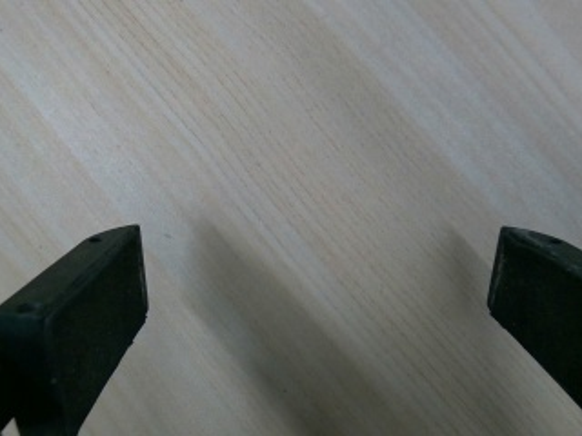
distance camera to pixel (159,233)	4.5 inches
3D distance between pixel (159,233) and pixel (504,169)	3.9 inches
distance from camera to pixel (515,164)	4.2 inches
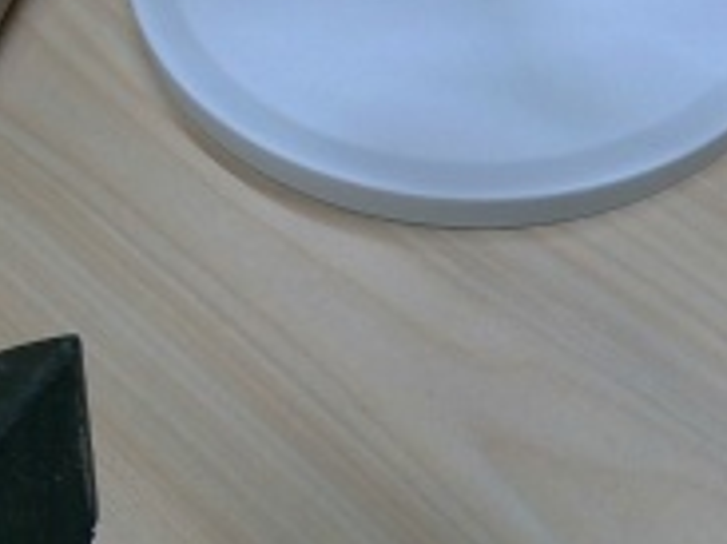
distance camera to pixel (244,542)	7.5 inches
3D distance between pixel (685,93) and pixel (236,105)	4.7 inches
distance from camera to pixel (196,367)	8.3 inches
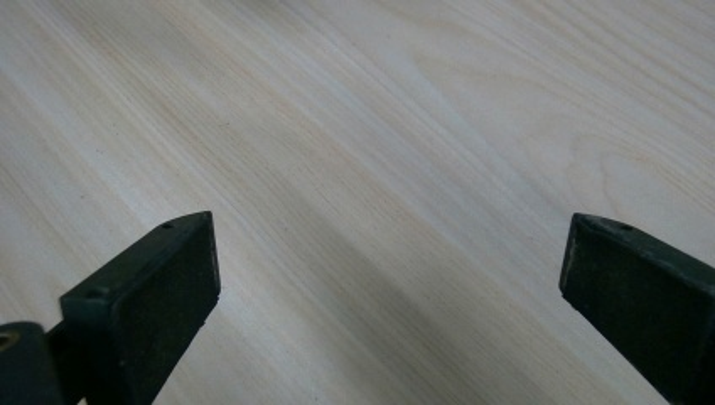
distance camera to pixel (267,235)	5.8 inches
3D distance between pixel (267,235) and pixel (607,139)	5.7 inches
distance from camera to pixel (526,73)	6.2 inches
